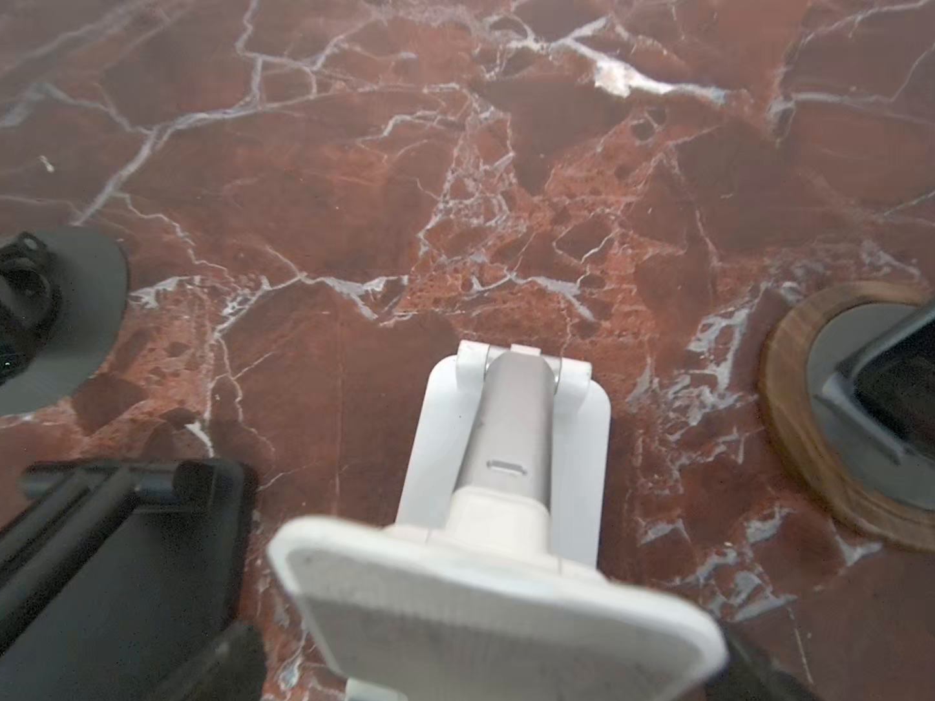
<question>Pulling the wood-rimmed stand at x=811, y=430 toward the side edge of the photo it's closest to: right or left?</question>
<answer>Right.</answer>
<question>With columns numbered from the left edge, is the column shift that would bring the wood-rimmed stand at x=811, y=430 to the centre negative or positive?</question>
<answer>Negative.</answer>
